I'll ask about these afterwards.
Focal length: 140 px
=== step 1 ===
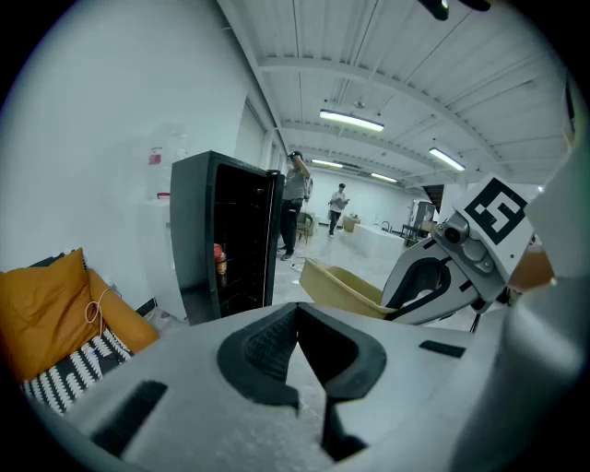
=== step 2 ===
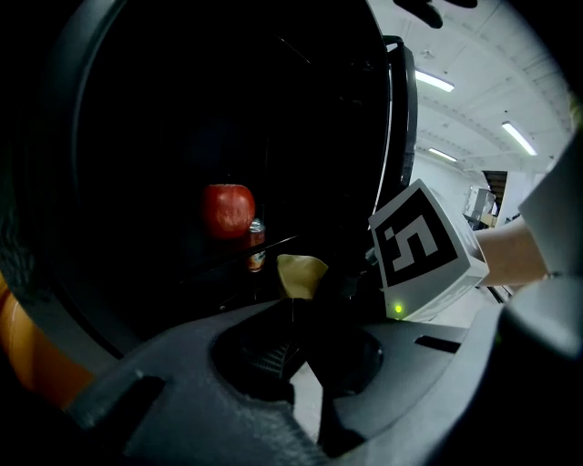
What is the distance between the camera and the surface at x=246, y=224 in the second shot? About 0.17 m.
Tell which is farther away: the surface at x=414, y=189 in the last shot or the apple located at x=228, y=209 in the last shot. The apple located at x=228, y=209 in the last shot.
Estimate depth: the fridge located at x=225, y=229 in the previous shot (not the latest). About 0.84 m.
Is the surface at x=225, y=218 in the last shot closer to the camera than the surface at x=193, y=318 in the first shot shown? Yep.
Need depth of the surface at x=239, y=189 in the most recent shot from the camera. About 0.16 m.
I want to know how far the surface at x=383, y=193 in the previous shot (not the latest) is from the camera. About 5.18 m.
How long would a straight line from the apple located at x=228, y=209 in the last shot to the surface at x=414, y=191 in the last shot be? About 0.18 m.
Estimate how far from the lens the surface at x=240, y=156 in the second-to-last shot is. About 2.29 m.
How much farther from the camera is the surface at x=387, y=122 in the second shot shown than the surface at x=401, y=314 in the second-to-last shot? 0.07 m.
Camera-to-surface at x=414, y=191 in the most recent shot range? About 0.08 m.
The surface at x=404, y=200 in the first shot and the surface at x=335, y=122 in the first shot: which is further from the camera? The surface at x=404, y=200 in the first shot.
